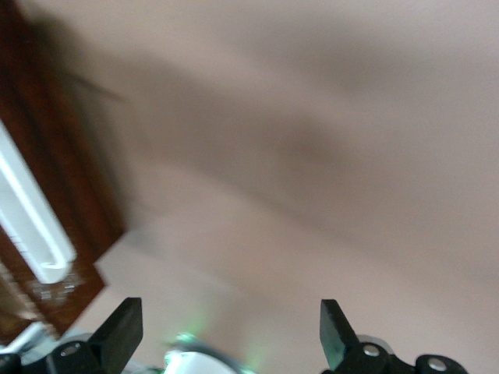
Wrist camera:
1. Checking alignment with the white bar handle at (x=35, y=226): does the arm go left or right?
left
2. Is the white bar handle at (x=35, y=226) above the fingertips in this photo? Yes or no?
yes
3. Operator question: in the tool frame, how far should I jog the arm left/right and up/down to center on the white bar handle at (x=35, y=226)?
left 10.0 inches, down 1.0 inches
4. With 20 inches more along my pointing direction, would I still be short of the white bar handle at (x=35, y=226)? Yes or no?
no
